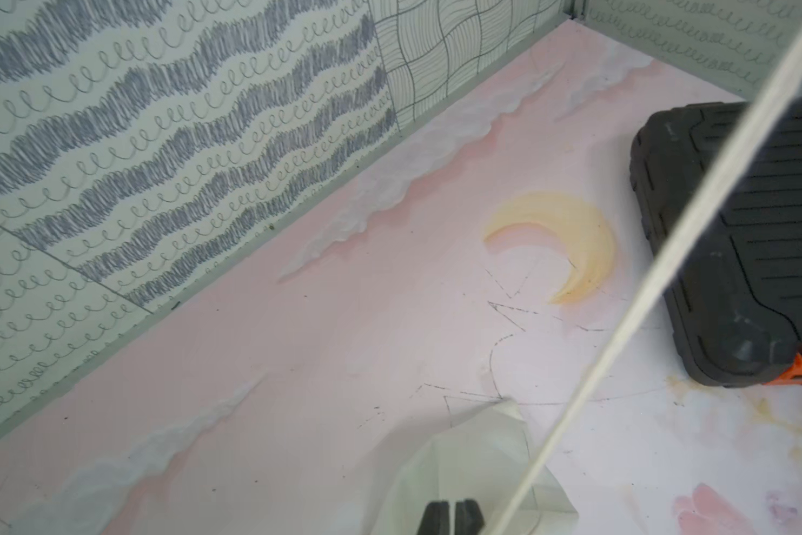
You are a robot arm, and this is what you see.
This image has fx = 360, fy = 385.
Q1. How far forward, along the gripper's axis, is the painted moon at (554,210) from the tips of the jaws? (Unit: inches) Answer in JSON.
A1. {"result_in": 15.4}

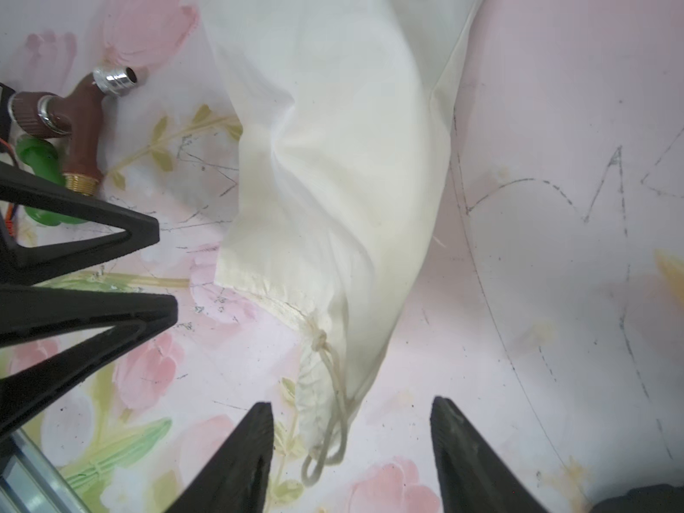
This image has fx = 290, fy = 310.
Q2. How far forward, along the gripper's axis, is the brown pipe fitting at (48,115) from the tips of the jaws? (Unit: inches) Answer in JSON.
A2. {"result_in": 8.6}

